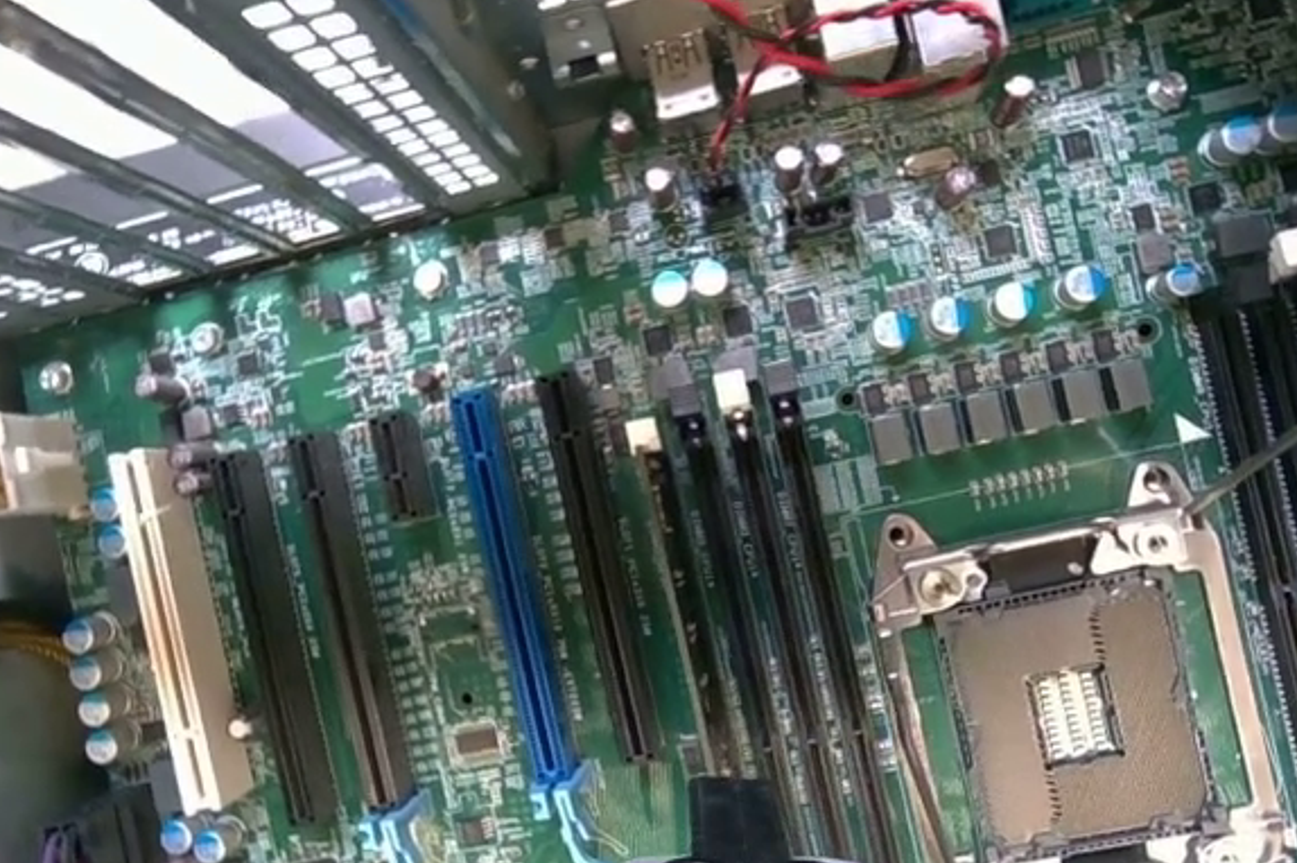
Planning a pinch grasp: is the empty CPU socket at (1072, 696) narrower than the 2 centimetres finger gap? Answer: No.
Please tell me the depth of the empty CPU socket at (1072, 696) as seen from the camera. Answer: 19.6 centimetres.
